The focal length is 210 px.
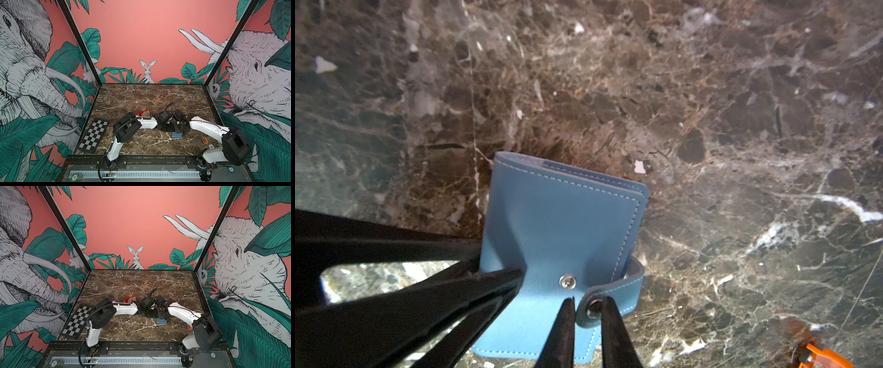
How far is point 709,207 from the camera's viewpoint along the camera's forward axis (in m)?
0.123

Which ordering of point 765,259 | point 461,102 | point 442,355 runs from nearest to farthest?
1. point 442,355
2. point 461,102
3. point 765,259

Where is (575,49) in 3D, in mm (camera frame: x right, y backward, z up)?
(-5, -95, 61)

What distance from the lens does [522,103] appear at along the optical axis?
0.099 m

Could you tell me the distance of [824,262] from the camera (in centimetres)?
14.1

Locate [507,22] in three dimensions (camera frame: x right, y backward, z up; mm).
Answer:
(-35, -90, 69)

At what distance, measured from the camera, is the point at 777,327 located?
0.154 meters

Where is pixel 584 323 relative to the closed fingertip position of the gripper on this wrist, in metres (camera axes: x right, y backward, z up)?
(0.000, -0.002, -0.007)

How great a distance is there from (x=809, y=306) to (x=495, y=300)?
0.706ft

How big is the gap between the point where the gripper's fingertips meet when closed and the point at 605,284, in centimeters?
1.5

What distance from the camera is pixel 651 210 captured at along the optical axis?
120 millimetres

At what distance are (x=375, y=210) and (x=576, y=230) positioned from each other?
0.106 m

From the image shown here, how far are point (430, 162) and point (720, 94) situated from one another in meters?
0.151

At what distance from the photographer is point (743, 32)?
99mm

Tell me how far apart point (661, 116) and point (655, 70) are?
0.067ft

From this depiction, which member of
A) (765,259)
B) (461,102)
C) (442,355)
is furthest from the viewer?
(765,259)

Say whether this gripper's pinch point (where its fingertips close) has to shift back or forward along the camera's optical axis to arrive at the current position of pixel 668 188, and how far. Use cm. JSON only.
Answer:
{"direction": "forward", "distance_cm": 2.3}

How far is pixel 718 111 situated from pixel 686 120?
1.7 centimetres

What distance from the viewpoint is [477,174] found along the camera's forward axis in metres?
0.107

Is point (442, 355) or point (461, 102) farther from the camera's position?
point (461, 102)

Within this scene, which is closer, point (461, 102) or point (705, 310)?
point (461, 102)

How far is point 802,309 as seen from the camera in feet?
0.495

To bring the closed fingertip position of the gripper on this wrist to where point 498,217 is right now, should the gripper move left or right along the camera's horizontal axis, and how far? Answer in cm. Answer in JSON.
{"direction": "left", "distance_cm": 4.0}

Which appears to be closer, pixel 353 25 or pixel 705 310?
pixel 353 25

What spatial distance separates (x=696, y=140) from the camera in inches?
4.38

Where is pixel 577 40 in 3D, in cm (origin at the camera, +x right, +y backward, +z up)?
(-0.4, -9.4, 6.4)

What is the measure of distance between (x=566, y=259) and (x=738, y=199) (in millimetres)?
106
